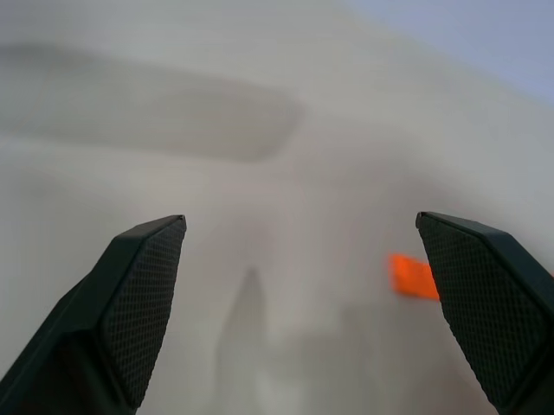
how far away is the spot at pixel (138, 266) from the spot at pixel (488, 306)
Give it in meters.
0.072m
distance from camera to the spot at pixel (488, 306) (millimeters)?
69mm
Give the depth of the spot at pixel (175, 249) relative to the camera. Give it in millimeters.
96mm
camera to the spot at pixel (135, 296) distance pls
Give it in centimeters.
6.7cm
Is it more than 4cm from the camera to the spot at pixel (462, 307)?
Yes
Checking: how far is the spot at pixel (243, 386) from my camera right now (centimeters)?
14.1cm
